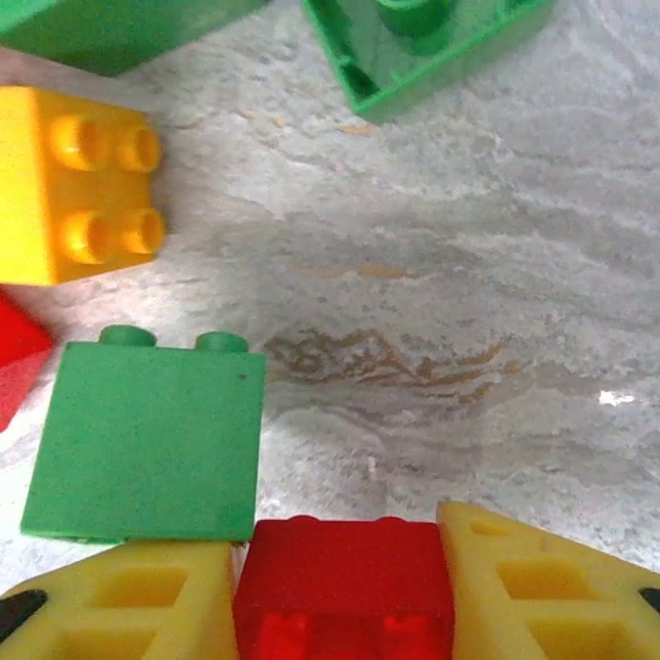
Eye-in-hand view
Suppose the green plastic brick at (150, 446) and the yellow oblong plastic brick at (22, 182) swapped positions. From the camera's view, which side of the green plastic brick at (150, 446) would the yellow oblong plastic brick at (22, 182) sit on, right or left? Right
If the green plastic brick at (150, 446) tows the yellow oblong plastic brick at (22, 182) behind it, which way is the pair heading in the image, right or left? Right
